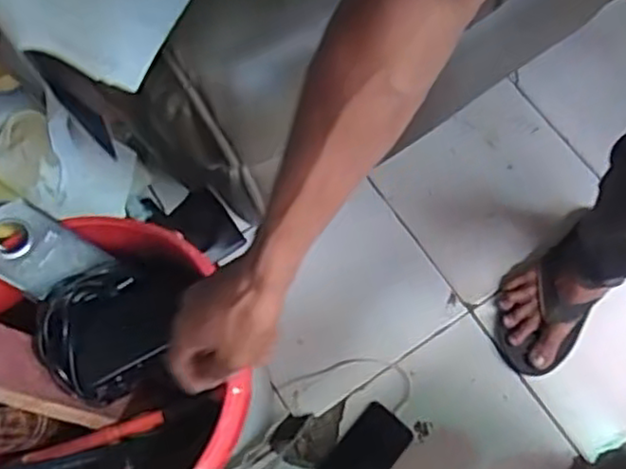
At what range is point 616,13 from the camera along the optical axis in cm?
105.5

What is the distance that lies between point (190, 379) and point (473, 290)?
1.765 ft

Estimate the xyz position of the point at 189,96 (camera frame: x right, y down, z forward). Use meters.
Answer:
(-0.120, -0.135, 0.664)

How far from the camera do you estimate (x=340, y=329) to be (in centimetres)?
98.8

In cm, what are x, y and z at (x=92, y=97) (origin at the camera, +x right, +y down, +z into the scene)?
(-22.2, -13.9, 69.1)

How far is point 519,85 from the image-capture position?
108.3 centimetres

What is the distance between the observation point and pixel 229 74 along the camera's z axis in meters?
0.691

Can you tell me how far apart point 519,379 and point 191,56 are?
2.046 ft

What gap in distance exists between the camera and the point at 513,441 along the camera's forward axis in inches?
36.51

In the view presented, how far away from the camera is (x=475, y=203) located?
104.0cm

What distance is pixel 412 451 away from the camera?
0.930 meters

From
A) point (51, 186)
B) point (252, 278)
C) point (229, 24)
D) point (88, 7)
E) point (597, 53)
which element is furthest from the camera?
point (597, 53)

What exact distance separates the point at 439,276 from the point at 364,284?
0.111 meters

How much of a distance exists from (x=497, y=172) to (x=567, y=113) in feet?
0.598

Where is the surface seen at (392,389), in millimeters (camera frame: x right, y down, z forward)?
(111, 217, 961)

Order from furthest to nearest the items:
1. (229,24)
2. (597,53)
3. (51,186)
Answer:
(597,53)
(51,186)
(229,24)

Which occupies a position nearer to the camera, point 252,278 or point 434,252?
point 252,278

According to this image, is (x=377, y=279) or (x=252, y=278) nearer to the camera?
(x=252, y=278)

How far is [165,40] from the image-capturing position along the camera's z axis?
2.073 feet

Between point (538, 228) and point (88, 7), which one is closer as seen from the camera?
point (88, 7)

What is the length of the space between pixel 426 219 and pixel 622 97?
406mm

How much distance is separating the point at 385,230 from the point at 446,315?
0.500ft

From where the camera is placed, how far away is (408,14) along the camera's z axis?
0.383 meters
